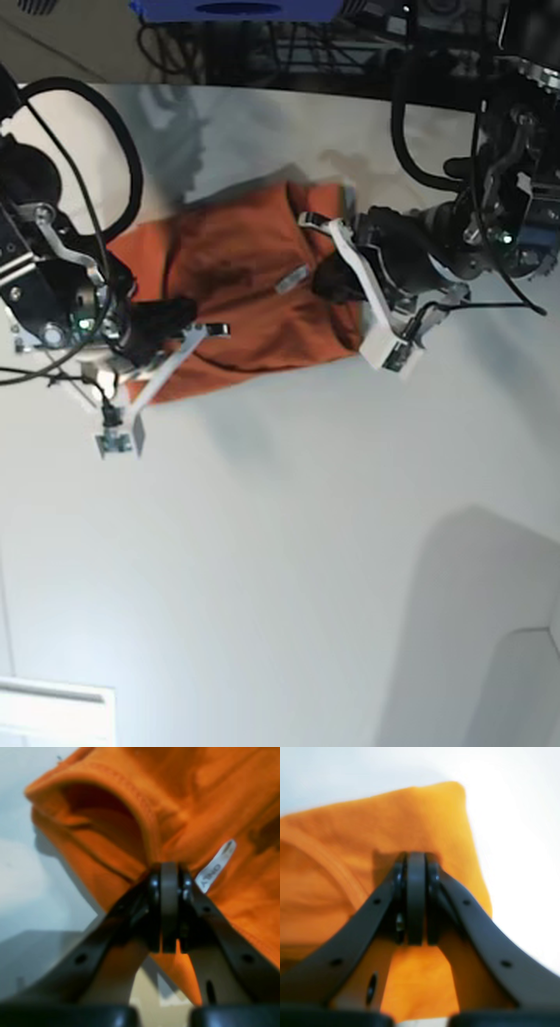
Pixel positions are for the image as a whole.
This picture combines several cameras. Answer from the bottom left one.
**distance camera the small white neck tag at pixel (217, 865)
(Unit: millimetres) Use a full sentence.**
Measured from the camera, the small white neck tag at pixel (217, 865) is 135 millimetres away.

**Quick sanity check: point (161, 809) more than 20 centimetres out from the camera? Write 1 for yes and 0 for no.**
0

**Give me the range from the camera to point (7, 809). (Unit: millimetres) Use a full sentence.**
The estimated depth of point (7, 809) from the camera is 115 millimetres.

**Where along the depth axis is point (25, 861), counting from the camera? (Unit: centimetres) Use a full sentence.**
The estimated depth of point (25, 861) from the camera is 11.8 centimetres.

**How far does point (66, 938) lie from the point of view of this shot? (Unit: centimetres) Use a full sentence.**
The camera sees point (66, 938) at a depth of 12.6 centimetres.

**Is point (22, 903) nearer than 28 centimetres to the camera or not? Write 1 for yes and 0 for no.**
1

